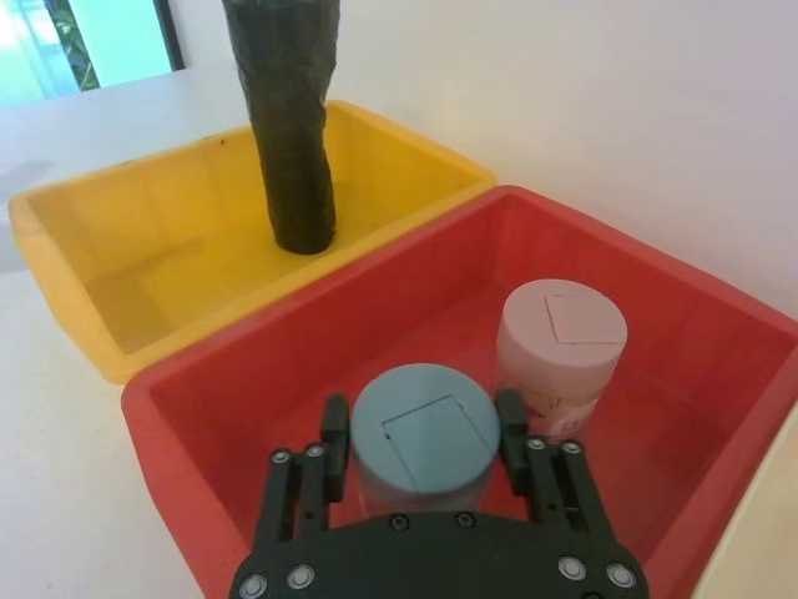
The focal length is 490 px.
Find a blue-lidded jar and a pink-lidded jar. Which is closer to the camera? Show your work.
Blue-lidded jar: pixel (424, 431), depth ~ 16.1 cm
Pink-lidded jar: pixel (560, 331), depth ~ 19.2 cm
Depths: 16.1 < 19.2
Answer: blue-lidded jar
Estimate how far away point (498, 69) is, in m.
0.339
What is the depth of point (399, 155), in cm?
35.8
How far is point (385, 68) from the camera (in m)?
0.415
